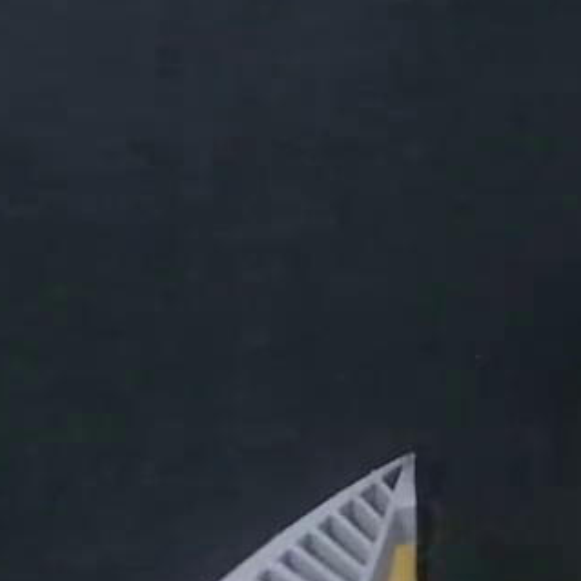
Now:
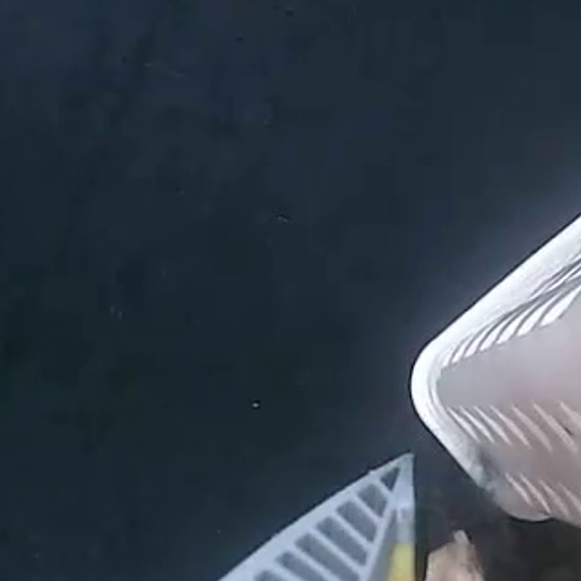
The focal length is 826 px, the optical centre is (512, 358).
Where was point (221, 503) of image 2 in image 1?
out of view
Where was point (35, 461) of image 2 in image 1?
out of view
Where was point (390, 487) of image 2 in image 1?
on the gripper
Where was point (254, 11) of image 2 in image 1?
[343, 18]
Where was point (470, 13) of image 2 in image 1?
out of view
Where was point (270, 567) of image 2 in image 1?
on the gripper
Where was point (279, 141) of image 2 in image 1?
[424, 219]
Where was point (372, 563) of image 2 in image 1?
on the gripper
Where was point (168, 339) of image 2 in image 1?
hidden
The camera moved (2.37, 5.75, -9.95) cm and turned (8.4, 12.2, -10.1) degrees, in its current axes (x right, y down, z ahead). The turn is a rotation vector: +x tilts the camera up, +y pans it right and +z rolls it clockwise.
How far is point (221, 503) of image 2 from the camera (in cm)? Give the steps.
Same point in image 1: out of view, so can't triangulate
Depth by eye ≈ 24.6 cm
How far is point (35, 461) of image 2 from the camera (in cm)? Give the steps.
Same point in image 1: out of view, so can't triangulate
Depth by eye ≈ 23.3 cm
